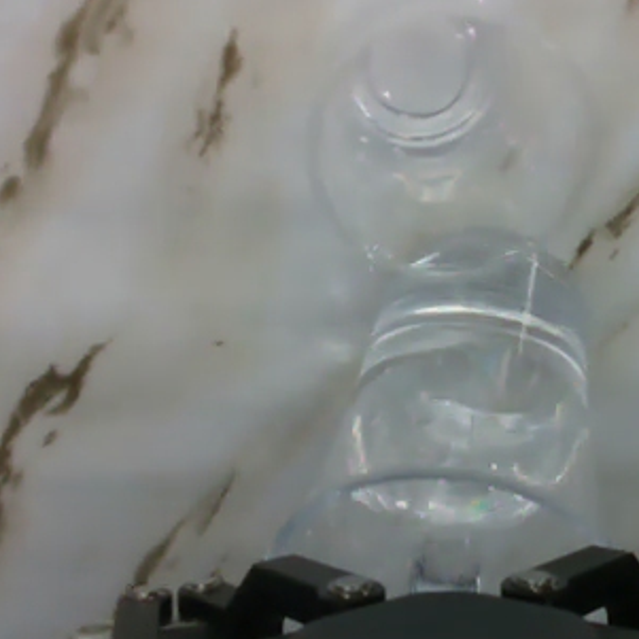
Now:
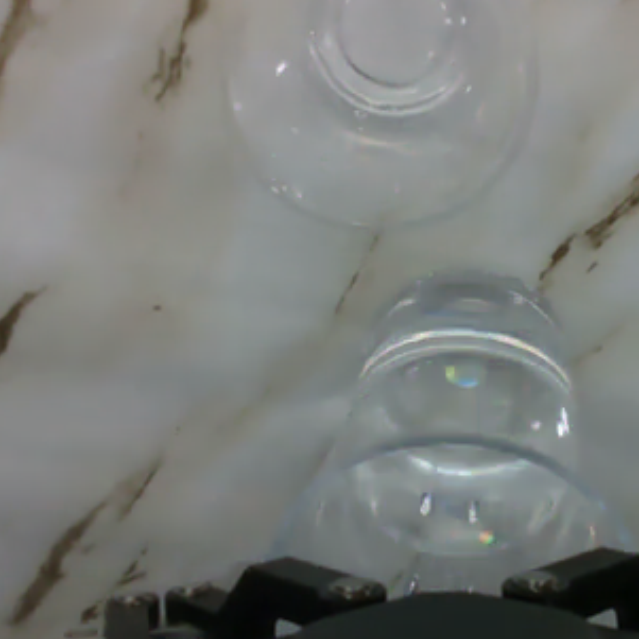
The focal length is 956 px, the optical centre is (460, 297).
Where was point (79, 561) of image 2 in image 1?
[165, 575]
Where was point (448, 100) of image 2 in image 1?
[472, 123]
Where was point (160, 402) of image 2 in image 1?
[226, 426]
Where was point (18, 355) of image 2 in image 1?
[90, 402]
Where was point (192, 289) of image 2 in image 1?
[247, 322]
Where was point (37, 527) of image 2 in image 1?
[120, 553]
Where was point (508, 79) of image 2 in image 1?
[525, 98]
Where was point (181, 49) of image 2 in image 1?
[219, 106]
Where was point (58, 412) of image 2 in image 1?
[130, 448]
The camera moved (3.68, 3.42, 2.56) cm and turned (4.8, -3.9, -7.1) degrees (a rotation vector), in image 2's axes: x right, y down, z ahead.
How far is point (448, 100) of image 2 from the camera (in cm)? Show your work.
Match in image 1: (472, 123)
Lens distortion: small
With the camera's turn undone = (472, 123) rotated by (-4.8, 3.9, 7.1) degrees = (553, 211)
Parallax in y = 211 - 100 = 111 px
Pixels from centre = 211 - 297 = -86 px
Depth = (focal length × move down - pixels from centre × move ahead) / parallax = (956 × 3.42 - (-86) × 2.56) / 111 = (3269.52 - (-220.16)) / 111 = 3489.68 / 111 = 31.4 cm
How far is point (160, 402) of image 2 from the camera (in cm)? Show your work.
Match in image 1: (226, 426)
Lens distortion: small
With the camera's turn undone = (226, 426) rotated by (-4.8, 3.9, 7.1) degrees = (272, 480)
Parallax in x = 272 - 160 = 112 px
Pixels from centre = 272 - 460 = -188 px
Depth = (focal length × move right - pixels from centre × move ahead) / parallax = (956 × 3.68 - (-188) × 2.56) / 112 = (3518.08 - (-481.28)) / 112 = 3999.36 / 112 = 35.7 cm
